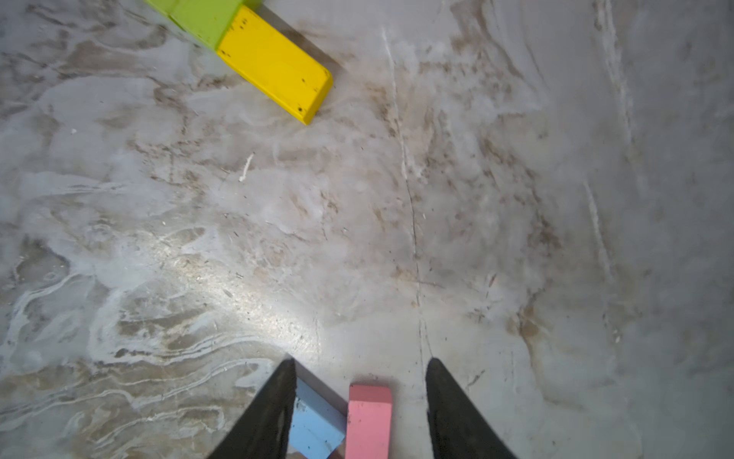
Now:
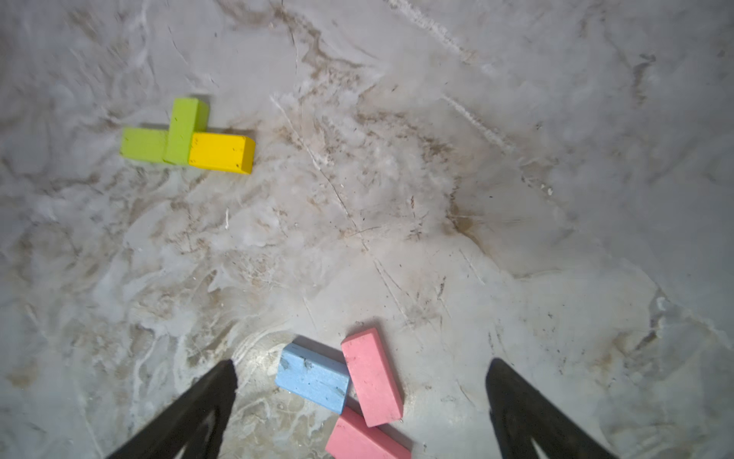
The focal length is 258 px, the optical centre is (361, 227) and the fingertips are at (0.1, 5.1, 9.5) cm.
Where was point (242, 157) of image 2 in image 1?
[312, 101]
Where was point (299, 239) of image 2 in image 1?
[341, 251]
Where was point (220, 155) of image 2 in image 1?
[276, 74]
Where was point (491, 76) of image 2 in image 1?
[640, 193]
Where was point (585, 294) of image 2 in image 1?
[590, 439]
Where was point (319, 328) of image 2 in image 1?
[323, 362]
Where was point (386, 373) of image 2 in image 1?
[388, 445]
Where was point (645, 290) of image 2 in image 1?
[634, 455]
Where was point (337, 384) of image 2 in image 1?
[327, 438]
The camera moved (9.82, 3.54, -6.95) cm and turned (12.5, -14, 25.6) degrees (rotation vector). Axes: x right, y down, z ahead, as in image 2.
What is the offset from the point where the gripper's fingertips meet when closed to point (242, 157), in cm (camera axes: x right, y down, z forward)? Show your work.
Same point in image 1: (312, 101)
Lens distortion: small
Corrected for the turn = (312, 101) rotated by (-12.5, 14, -25.6) degrees = (342, 183)
Parallax in x = 342 - 242 = 100 px
Pixels from centre = 342 - 361 = -19 px
Depth = (focal length · move right - pixels from centre · move ahead) / parallax = (258 · 9.82 - (-19) · (-6.95)) / 100 = (2533.56 - 132.05) / 100 = 2401.51 / 100 = 24.0 cm
Right of the camera ≈ -11.1 cm
Down from the camera ≈ -6.1 cm
From the fingertips = (right, down, depth) - fingertips = (-11.1, -6.1, 24.0) - (0.1, 5.1, 9.5) = (-11.2, -11.2, 14.5) cm
Between the fingers? no
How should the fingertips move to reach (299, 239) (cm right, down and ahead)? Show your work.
Same point in image 1: (341, 251)
Lens distortion: small
Corrected for the turn = (341, 251) rotated by (-12.5, 14, -25.6) degrees = (429, 301)
Parallax in x = 429 - 299 = 130 px
Pixels from centre = 429 - 361 = 68 px
Depth = (focal length · move right - pixels from centre · move ahead) / parallax = (258 · 9.82 - 68 · (-6.95)) / 130 = (2533.56 - (-472.6)) / 130 = 3006.16 / 130 = 23.1 cm
Right of the camera = (x - centre x) · depth / focal length = (299 - 361) · 23.1 / 258 = -5.6 cm
Down from the camera = (y - centre y) · depth / focal length = (239 - 227) · 23.1 / 258 = 1.1 cm
From the fingertips = (right, down, depth) - fingertips = (-5.6, 1.1, 23.1) - (0.1, 5.1, 9.5) = (-5.7, -4.0, 13.6) cm
Between the fingers? no
